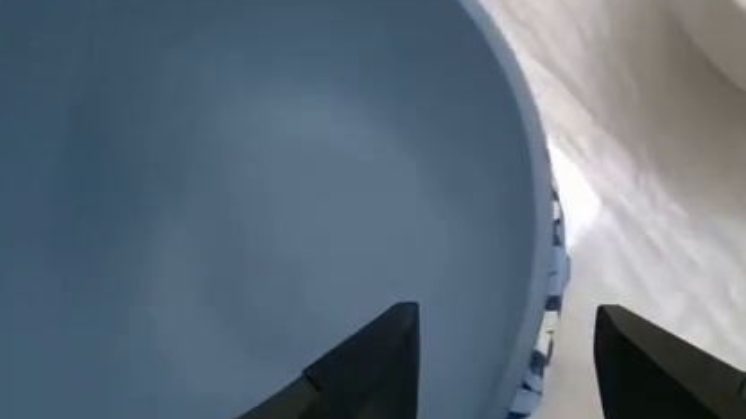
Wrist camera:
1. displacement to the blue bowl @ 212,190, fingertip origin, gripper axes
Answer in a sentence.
The move is 8.5 cm left, 0.2 cm up and 8.0 cm forward.
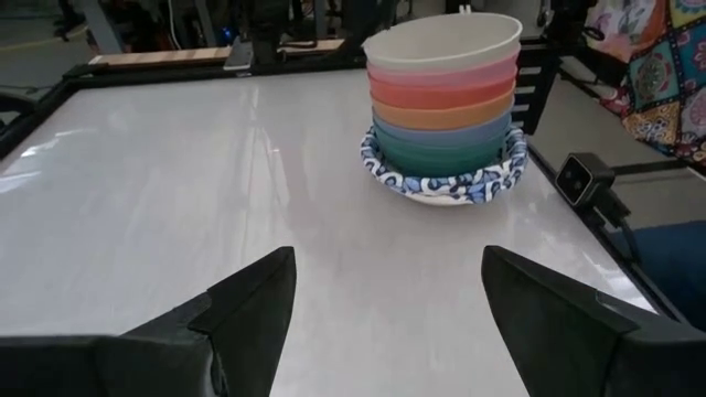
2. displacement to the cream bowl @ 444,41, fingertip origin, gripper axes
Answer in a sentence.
The move is 8.9 cm right, 9.1 cm up and 35.3 cm forward.
